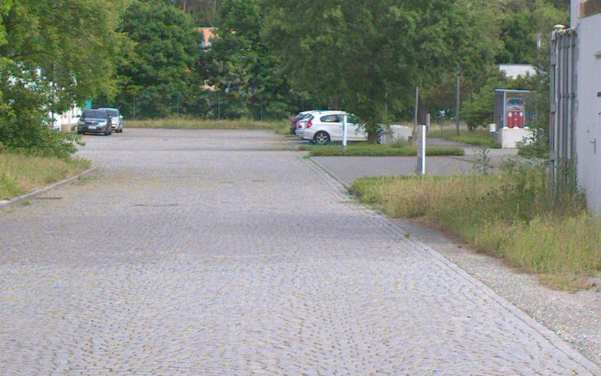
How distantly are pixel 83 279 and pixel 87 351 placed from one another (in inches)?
225

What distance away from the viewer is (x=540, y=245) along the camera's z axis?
19879 millimetres

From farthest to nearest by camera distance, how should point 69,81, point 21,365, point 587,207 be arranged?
point 69,81
point 587,207
point 21,365

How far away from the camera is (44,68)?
47422mm

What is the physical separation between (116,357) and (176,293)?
15.2 feet

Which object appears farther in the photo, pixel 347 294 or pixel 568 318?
pixel 347 294

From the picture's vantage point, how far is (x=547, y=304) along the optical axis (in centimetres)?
1610

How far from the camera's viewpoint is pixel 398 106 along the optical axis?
77.1 meters

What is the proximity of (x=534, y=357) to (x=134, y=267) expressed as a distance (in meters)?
8.07

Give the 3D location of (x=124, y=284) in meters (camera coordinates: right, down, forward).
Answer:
(-1.59, 0.86, 17.97)

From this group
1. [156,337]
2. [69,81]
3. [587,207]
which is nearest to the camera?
[156,337]

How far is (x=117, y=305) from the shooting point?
1603 centimetres

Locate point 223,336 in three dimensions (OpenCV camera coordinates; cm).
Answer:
(-53, 100, 1361)

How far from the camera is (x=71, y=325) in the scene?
1440cm

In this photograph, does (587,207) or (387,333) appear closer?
(387,333)

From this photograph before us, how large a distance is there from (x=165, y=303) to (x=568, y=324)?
3.40 meters

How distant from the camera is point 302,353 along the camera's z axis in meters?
12.6

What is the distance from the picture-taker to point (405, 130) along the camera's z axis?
77.4 meters

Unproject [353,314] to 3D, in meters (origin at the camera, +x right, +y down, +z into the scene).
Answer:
(0.40, 0.95, 15.16)

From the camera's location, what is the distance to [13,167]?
39.2 meters

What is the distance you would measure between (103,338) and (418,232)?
12744mm

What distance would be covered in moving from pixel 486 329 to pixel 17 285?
525 centimetres

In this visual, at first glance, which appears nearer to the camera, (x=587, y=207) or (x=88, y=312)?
(x=88, y=312)
